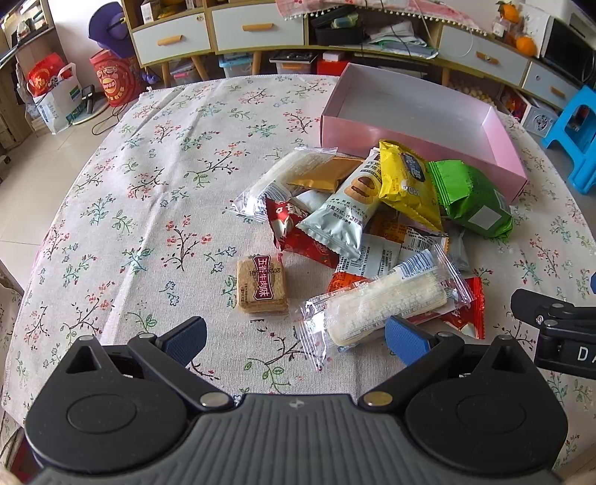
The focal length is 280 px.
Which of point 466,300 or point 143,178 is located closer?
point 466,300

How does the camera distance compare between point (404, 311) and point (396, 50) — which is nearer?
point (404, 311)

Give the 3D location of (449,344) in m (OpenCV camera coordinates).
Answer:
(0.053, 0.032, 0.081)

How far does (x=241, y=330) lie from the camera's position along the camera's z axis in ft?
0.544

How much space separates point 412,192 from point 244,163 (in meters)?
0.153

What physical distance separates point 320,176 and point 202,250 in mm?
102

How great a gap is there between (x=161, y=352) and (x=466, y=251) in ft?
0.707

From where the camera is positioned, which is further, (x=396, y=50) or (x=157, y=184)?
(x=396, y=50)

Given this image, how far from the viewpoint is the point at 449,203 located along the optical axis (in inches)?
6.45

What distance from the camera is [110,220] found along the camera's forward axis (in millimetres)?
219

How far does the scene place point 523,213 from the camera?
0.212m

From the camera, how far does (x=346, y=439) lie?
4.6 cm

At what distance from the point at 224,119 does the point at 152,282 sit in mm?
207

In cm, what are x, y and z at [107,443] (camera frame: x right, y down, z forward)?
(-3.8, 3.9, 3.6)

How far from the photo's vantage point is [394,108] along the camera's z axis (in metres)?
0.298

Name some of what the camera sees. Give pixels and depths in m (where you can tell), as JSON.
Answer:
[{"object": "clear-wrapped white bar", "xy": [384, 302]}, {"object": "empty pink box", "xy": [414, 134]}, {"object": "green pack", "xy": [471, 202], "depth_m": 0.158}, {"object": "yellow pack", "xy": [408, 183], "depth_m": 0.166}, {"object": "flowered cloth", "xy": [149, 187], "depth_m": 0.235}, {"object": "brown square biscuit", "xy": [263, 285], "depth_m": 0.164}]

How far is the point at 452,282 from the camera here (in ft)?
0.511

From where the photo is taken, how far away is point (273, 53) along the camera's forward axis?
796 millimetres
